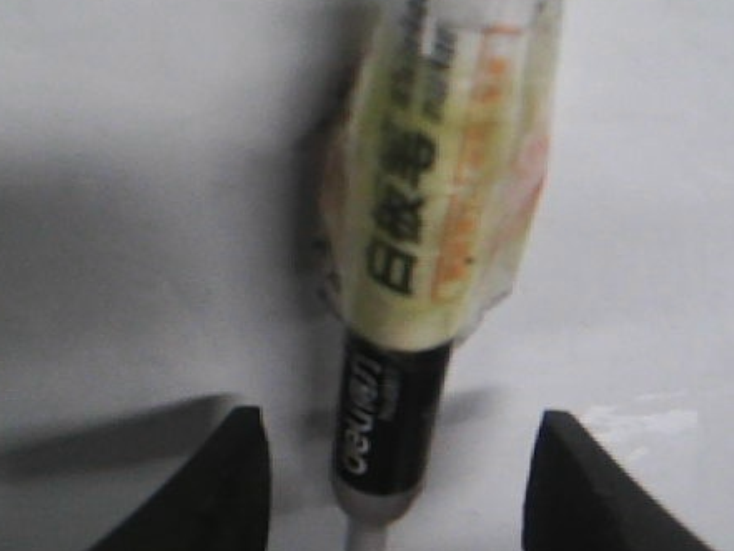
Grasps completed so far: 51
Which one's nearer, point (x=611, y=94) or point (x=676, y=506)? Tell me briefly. It looks like point (x=611, y=94) is nearer.
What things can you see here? I can see a labelled marker-like object, two dark gripper fingers and a pale surface.
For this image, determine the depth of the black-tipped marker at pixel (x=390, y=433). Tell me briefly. The black-tipped marker at pixel (x=390, y=433) sits about 11.4 centimeters away.
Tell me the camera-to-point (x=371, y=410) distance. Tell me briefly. Around 11.2 centimeters.
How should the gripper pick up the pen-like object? Close the fingers gently around its sides, taking care not to tear the loose label.
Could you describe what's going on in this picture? A slightly blurry close-up shows a marker-like object with a black band and a yellowish label lying on a pale surface. Two dark gripper fingers reach in from the bottom edge, one on each side of its lower end. Soft shadows fall across the left side.
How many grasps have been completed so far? 51 grasps
